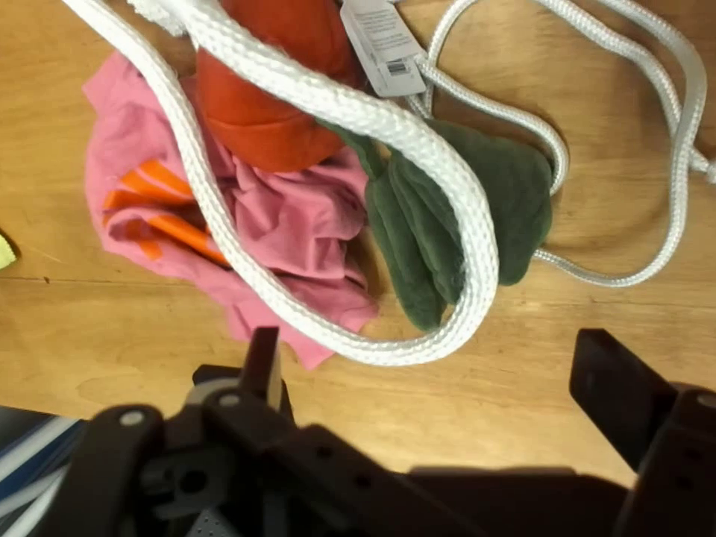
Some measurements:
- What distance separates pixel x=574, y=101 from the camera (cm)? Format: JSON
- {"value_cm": 25.3}
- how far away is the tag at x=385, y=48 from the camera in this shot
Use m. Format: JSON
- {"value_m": 0.238}
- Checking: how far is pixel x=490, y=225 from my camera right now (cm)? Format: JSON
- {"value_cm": 21.6}
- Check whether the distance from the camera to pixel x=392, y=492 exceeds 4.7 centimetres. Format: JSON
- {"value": true}
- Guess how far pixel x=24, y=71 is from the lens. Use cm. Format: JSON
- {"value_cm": 33.8}
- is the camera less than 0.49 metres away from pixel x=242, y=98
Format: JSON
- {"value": true}
